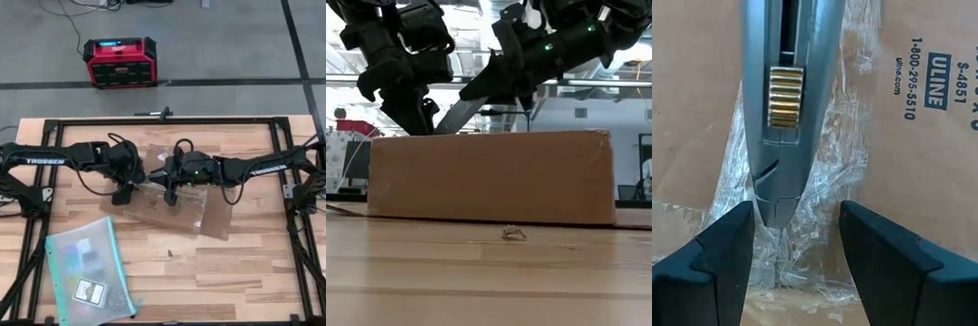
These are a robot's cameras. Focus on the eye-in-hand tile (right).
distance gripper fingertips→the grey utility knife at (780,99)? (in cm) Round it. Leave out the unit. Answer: 5
